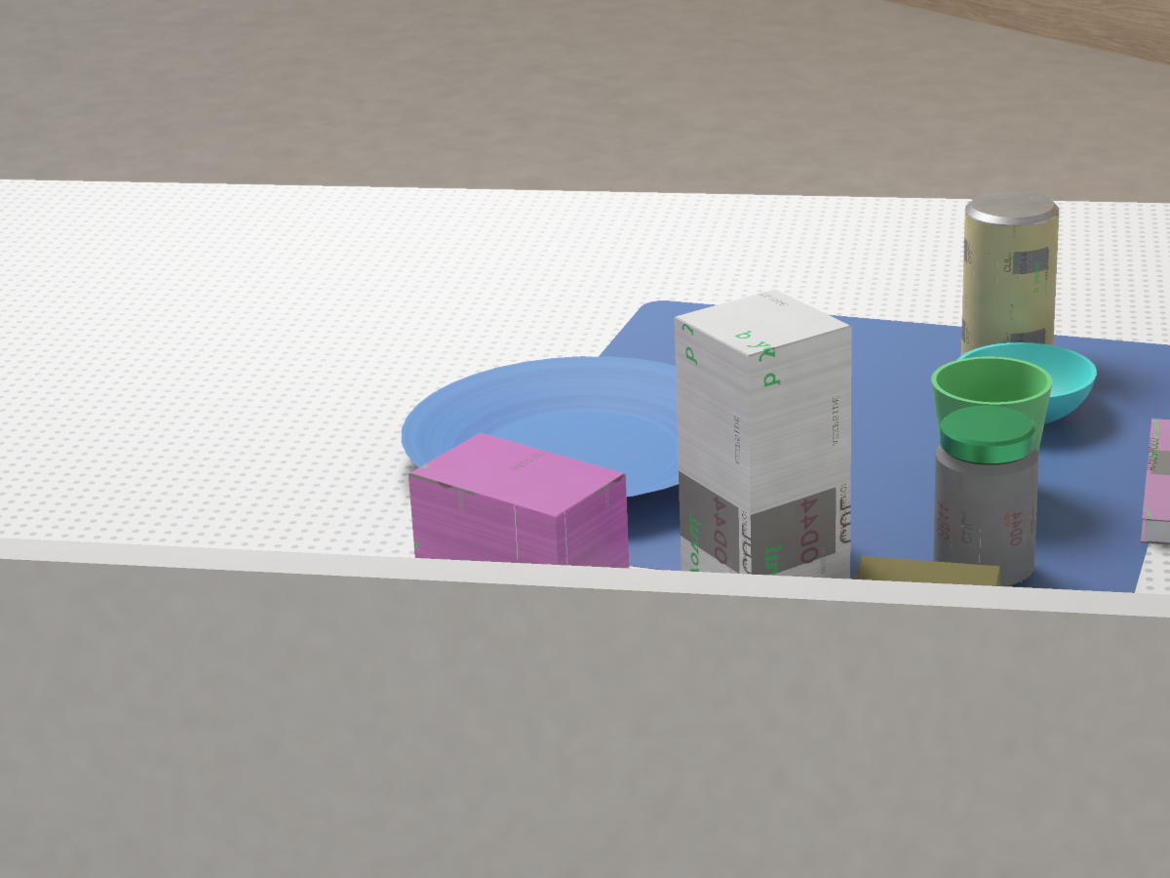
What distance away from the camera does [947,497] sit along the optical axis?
1.432 metres

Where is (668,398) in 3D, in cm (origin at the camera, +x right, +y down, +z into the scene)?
(5.9, -2.8, 169.7)

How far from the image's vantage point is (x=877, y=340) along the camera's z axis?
181.0 centimetres

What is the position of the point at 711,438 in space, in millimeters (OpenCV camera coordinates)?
(72, 0, 1372)

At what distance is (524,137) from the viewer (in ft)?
15.937

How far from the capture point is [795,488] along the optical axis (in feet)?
4.490

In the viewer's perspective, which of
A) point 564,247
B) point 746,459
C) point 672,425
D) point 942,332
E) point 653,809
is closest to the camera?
point 653,809

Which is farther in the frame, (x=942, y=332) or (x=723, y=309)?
(x=942, y=332)

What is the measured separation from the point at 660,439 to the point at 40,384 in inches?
18.94

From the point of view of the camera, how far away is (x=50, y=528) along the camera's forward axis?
5.188ft

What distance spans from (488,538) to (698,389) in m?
0.168

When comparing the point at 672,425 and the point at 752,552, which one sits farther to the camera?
the point at 672,425

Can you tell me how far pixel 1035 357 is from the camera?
1.707m

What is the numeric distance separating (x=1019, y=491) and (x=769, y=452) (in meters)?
0.169

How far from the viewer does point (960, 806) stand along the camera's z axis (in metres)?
1.065

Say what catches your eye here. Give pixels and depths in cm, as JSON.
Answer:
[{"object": "jar", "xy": [987, 491], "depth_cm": 141.6}, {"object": "box", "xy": [764, 438], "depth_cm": 134.4}]

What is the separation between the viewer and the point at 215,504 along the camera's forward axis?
63.11 inches

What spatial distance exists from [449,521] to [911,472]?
13.02 inches
